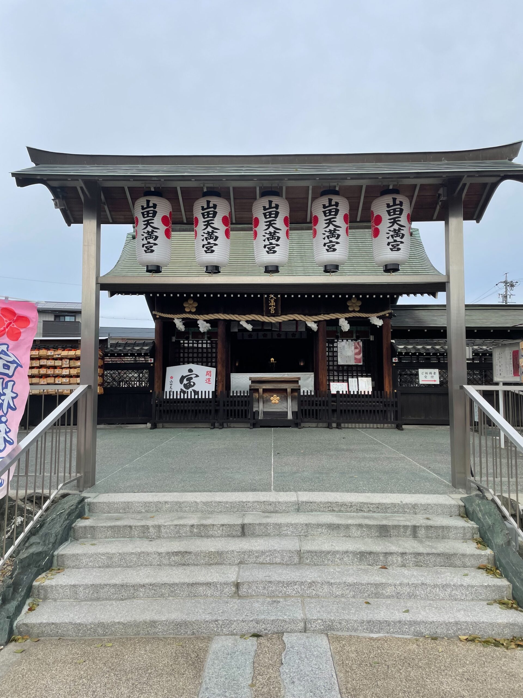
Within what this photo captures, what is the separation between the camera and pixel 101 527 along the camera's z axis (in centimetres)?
412

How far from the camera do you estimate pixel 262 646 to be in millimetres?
2977

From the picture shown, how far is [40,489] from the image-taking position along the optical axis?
5.06 meters

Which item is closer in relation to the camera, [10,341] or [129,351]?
[10,341]

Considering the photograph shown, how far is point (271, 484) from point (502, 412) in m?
3.02

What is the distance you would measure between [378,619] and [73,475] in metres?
3.82

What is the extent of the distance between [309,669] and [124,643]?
1392mm

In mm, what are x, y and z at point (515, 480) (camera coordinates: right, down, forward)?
(2466, 1273, 3996)

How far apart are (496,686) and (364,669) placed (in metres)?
0.81

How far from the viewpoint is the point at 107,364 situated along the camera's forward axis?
1223 centimetres

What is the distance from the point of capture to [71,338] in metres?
12.5

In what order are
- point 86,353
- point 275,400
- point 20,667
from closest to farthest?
point 20,667 < point 86,353 < point 275,400

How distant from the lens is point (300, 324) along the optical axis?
13086 mm

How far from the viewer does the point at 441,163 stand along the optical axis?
18.5ft

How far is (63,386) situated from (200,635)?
3214 mm

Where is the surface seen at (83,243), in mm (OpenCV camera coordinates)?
(-2392, -1409, 5523)

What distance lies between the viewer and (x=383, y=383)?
1267 cm

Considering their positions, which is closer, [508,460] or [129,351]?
[508,460]

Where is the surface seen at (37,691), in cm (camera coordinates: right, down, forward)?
(-143, 218, 262)

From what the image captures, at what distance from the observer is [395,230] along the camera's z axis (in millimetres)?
5652

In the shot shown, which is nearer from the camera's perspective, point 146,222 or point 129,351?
point 146,222

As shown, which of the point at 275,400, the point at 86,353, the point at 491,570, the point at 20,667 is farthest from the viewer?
the point at 275,400

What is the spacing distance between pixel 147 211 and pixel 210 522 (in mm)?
4176
